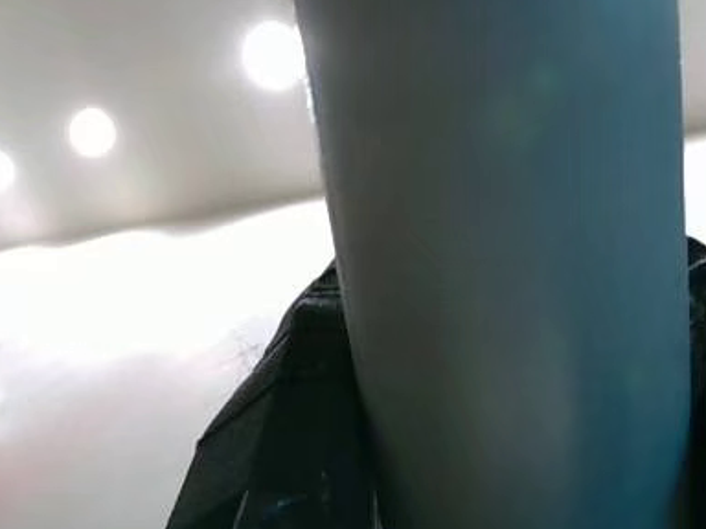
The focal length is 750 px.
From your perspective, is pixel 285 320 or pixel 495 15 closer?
pixel 495 15

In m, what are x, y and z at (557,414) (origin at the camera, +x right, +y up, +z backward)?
(0.017, -0.012, -0.060)

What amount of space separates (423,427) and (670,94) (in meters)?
0.035

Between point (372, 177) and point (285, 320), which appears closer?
point (372, 177)

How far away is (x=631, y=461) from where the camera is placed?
0.061 m

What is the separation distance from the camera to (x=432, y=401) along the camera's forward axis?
0.206 ft

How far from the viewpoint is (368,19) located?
0.055m

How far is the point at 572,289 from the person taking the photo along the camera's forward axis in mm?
56

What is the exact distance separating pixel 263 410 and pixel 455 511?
0.062ft

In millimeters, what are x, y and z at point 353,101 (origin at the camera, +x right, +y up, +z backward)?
(0, 13, -58)

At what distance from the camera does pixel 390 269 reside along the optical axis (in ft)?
0.199

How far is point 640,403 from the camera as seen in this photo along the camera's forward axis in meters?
0.060

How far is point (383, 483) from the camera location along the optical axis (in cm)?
7.2

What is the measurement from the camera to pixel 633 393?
6.0cm

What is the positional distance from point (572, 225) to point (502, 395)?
0.015 meters

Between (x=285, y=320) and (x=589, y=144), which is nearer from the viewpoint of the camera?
(x=589, y=144)

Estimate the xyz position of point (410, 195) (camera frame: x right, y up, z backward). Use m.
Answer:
(0.005, 0.005, -0.058)

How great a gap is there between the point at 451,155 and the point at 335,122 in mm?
11

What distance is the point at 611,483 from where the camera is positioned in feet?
0.202

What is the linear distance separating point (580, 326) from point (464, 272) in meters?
0.010
